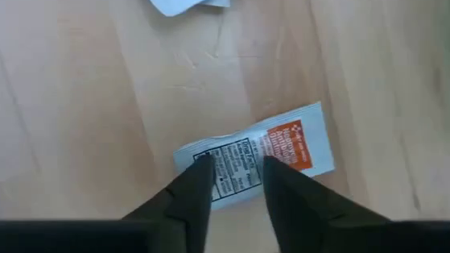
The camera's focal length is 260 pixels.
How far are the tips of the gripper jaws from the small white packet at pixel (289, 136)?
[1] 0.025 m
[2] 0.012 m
[1] 0.025 m

